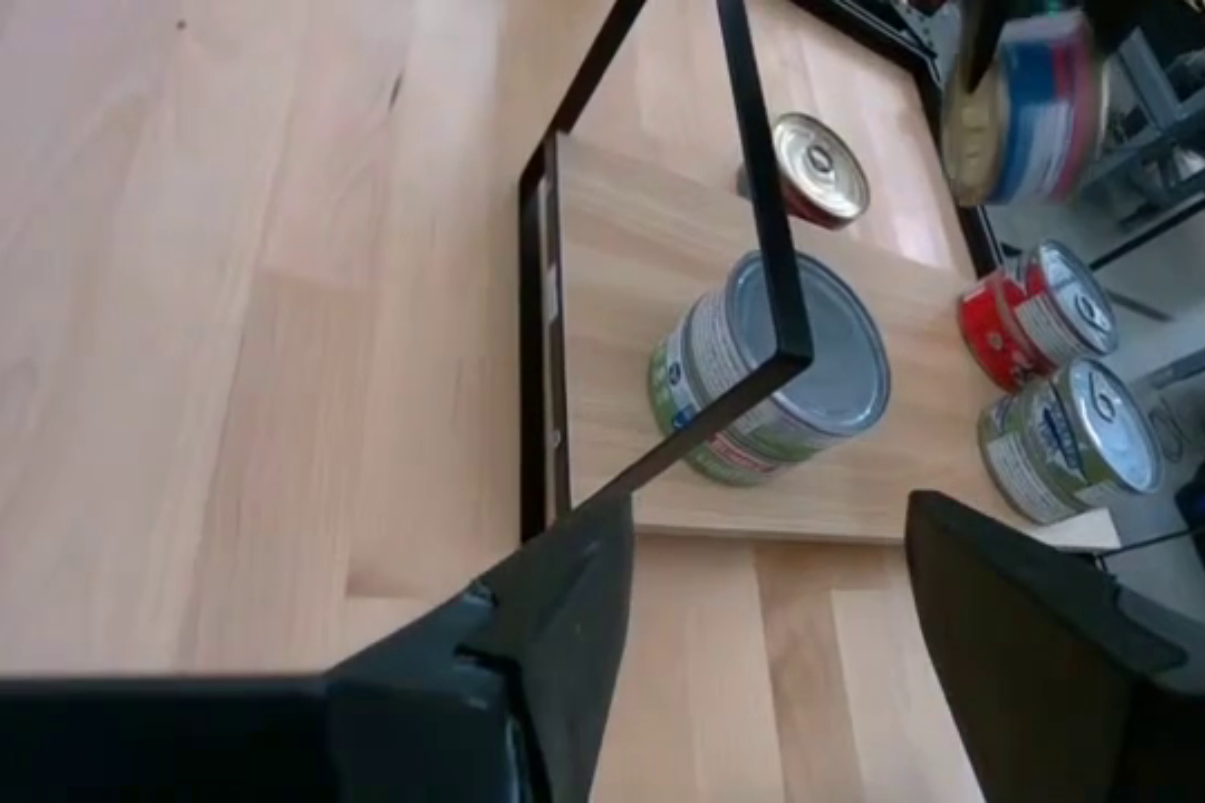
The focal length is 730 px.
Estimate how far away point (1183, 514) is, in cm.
253.6
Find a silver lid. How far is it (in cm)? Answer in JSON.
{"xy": [1114, 422], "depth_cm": 42.2}
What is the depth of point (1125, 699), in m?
0.063
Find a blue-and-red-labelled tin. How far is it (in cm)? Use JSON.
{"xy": [1025, 126], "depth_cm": 30.8}
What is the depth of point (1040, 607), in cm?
7.4
